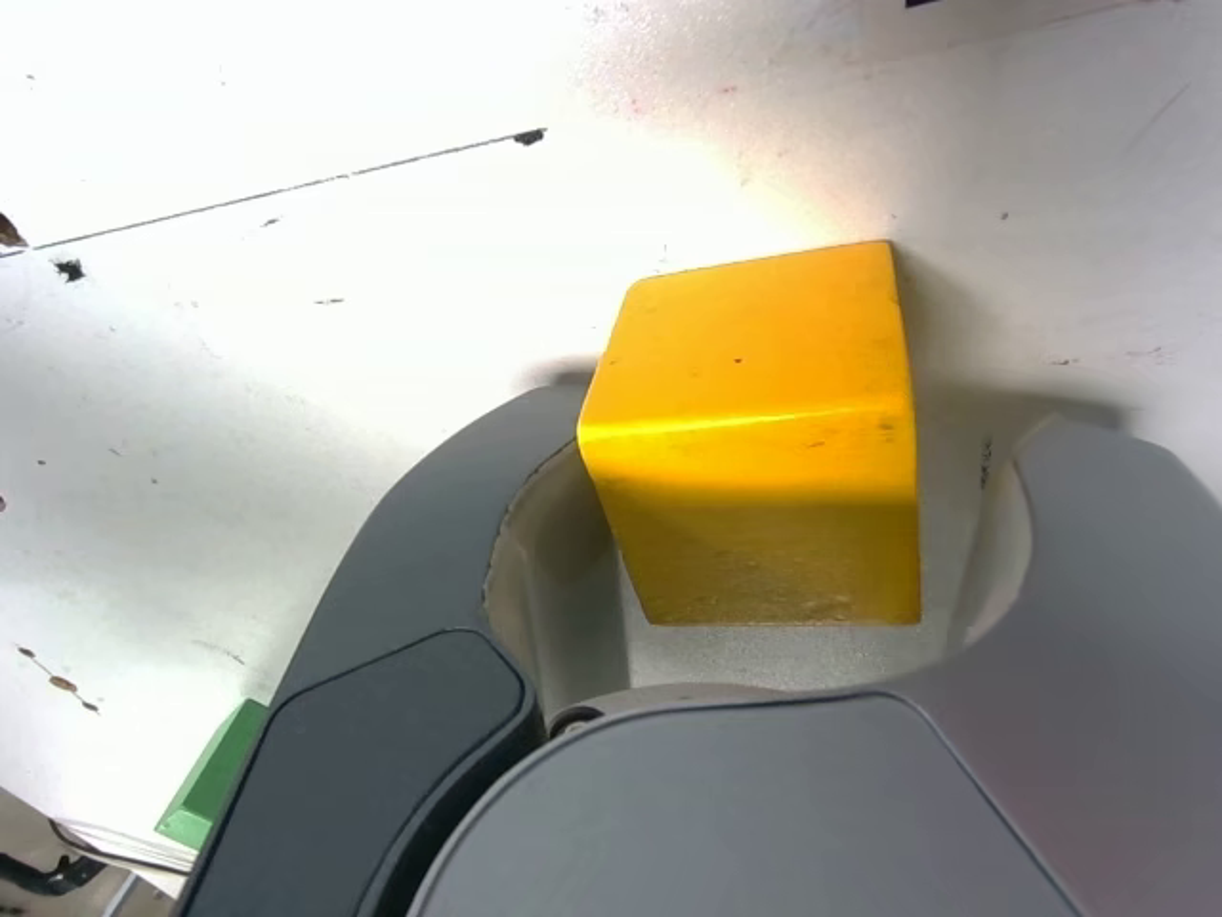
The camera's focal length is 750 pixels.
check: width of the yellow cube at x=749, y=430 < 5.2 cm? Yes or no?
yes

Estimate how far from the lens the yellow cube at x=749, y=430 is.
Roughly 87 mm.

